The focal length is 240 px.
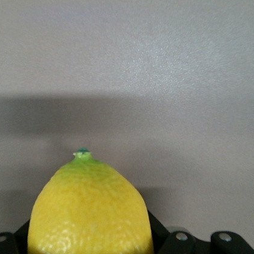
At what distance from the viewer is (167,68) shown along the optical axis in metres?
0.169

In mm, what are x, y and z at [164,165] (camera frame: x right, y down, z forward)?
(28, 29, 181)

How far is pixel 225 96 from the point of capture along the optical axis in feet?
0.576

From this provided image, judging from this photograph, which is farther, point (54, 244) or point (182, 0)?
point (182, 0)

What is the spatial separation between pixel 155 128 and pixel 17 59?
0.111 meters

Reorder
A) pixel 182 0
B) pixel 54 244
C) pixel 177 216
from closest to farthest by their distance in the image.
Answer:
pixel 54 244, pixel 182 0, pixel 177 216

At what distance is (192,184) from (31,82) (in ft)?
0.467

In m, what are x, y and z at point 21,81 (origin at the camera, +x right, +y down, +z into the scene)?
(-0.076, -0.033, 0.164)

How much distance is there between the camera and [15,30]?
158 millimetres

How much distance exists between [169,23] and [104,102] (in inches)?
2.84

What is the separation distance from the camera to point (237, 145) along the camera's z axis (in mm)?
182

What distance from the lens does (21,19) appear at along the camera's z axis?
15.7 cm

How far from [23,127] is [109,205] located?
104mm

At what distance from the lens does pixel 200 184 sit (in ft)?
0.608

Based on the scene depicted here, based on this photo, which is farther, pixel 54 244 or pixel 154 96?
pixel 154 96

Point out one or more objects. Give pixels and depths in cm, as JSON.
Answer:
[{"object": "lemon", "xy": [91, 217], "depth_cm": 9.2}]

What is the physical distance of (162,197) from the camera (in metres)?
0.185

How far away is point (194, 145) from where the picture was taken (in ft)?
0.590
